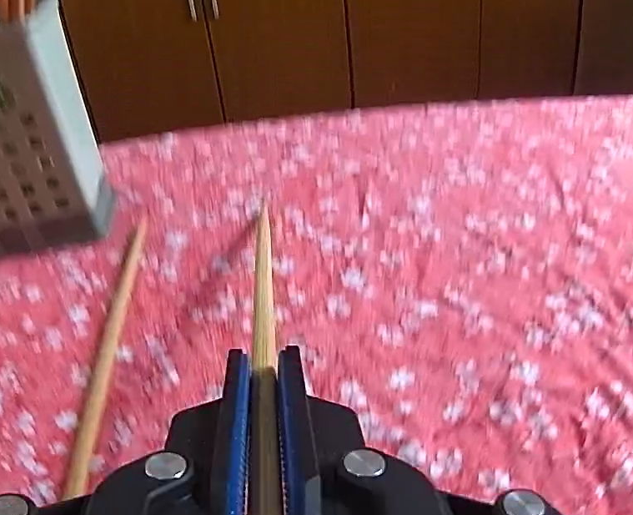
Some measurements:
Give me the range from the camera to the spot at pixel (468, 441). 18.4 centimetres.
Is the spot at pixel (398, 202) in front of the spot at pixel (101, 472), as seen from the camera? No.
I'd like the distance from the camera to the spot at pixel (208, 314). 24.4 centimetres.
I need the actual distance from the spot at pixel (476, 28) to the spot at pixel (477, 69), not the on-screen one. 13.4 centimetres.
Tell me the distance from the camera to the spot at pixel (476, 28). 136.3 centimetres.
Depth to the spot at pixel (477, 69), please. 145.3 centimetres.
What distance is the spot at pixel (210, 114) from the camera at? 140.1 centimetres.
